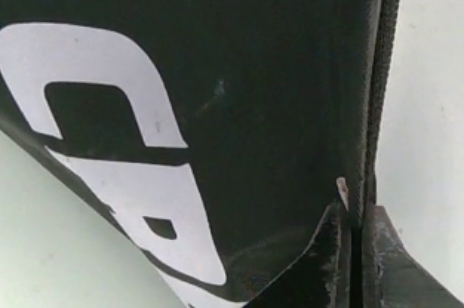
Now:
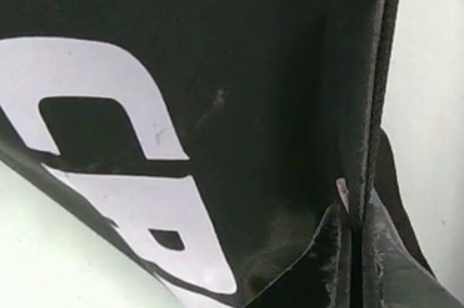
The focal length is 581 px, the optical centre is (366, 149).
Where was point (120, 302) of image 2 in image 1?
[89, 301]
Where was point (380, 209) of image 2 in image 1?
on the gripper
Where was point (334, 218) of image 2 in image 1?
on the gripper
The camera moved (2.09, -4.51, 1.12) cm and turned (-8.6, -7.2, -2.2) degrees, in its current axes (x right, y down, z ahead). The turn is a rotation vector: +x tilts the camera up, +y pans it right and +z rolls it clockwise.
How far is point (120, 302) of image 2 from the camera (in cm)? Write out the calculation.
Same point in image 1: (89, 301)
Lens distortion: small
Without the rotation = (89, 301) rotated by (8.6, 7.2, 2.2) degrees = (176, 197)
Shift in y = 197 - 302 = -105 px
Pixels from centre = 197 - 149 = 48 px
Depth = (focal length * move down - pixels from centre * move ahead) / shift = (581 * (-4.51) - 48 * 1.12) / (-105) = (-2620.31 - 53.76) / (-105) = -2674.07 / (-105) = 25.5 cm
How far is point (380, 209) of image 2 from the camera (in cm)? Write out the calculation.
Same point in image 1: it moves with the camera, so can't triangulate
Depth by eye ≈ 14.2 cm
